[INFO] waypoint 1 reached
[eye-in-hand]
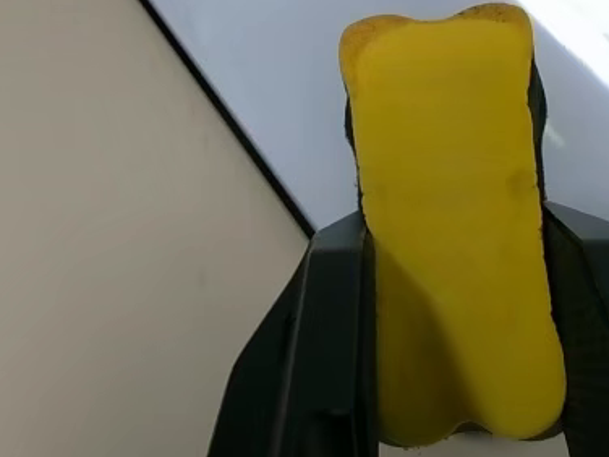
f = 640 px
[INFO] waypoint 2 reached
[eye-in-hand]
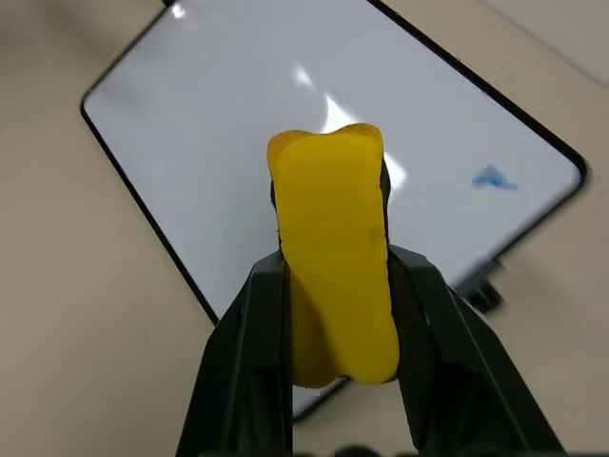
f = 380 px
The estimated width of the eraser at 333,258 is 23mm.
